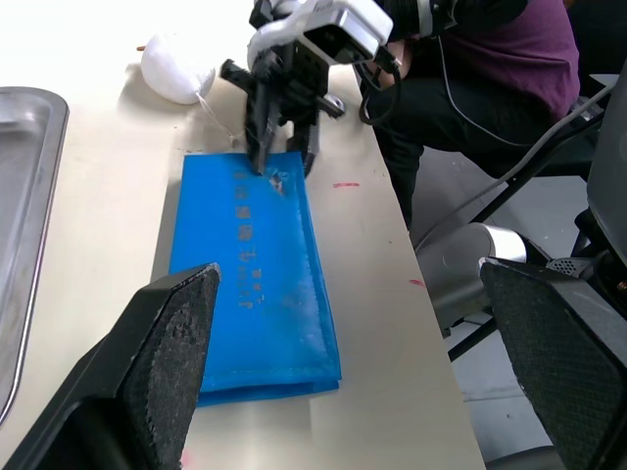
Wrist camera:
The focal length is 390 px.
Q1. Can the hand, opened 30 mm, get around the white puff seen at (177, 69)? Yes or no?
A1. No.

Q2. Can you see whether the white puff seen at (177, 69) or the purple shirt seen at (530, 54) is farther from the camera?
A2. The purple shirt.

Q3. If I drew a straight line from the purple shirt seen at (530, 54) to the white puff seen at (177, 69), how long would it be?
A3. ~815 mm.

